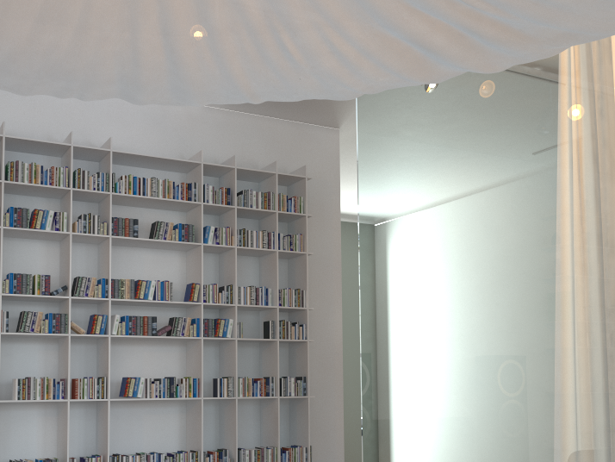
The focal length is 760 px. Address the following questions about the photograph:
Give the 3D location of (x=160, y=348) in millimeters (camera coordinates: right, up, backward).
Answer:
(-819, -652, -4172)

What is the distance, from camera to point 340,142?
5.34m

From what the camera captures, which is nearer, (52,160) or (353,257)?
(52,160)

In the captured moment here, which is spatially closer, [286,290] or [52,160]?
[52,160]

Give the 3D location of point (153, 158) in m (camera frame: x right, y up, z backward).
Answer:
(-0.83, 0.39, -4.15)

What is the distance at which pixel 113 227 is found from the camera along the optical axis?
396cm

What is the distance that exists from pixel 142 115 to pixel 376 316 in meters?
2.66

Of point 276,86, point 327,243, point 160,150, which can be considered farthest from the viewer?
point 327,243

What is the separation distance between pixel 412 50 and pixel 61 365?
11.3 ft

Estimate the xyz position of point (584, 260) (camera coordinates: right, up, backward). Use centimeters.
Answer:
(55, -6, -157)

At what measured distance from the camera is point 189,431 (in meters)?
4.11

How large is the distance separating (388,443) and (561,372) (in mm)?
614

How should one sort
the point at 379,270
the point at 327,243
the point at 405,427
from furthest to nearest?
the point at 327,243 > the point at 379,270 > the point at 405,427

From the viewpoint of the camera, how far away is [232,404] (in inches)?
163

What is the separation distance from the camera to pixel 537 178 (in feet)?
5.57

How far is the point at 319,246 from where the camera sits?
4.83m

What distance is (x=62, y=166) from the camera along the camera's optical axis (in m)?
4.05

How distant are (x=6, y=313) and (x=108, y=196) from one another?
814mm

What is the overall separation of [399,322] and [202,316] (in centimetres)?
221

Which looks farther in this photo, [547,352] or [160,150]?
[160,150]

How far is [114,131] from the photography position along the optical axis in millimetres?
4274

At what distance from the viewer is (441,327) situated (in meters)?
1.91

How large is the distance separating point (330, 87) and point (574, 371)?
971mm
